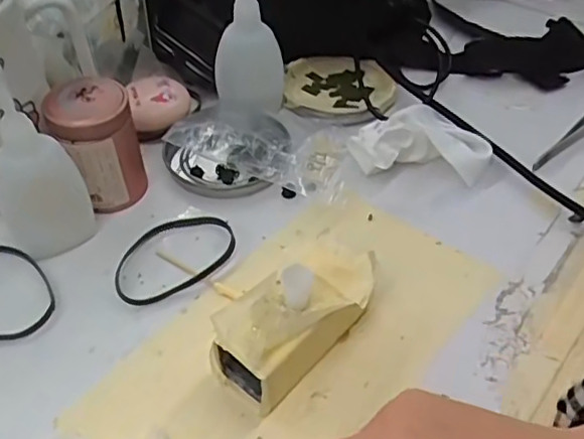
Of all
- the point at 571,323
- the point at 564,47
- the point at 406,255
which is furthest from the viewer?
the point at 564,47

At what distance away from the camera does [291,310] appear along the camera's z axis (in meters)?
0.272

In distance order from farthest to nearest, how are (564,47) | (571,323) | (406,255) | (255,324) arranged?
(564,47)
(406,255)
(571,323)
(255,324)

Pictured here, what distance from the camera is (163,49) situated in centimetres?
46.8

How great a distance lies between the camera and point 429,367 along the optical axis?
292 mm

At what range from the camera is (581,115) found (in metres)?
0.431

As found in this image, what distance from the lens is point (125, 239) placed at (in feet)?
1.154

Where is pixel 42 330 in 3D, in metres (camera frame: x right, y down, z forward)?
(-0.123, 0.055, 0.305)

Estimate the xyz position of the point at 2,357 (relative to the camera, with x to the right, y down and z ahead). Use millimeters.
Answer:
(-138, 66, 295)

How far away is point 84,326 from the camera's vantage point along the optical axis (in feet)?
1.007

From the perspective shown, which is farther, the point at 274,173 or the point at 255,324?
the point at 274,173

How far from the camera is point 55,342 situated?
11.85 inches

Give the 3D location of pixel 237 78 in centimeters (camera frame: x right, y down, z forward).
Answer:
(-3.6, -9.3, 40.9)

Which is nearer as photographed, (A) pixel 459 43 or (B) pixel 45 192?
(B) pixel 45 192

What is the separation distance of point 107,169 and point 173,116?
78 mm

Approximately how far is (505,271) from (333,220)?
0.317ft

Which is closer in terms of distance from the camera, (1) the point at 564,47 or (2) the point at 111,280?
(2) the point at 111,280

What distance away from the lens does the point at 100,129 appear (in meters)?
0.324

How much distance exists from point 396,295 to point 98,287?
15.5 cm

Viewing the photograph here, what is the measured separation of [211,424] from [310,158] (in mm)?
171

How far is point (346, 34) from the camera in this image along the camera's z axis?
1.476ft

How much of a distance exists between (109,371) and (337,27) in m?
0.291

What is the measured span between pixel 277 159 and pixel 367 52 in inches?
5.31
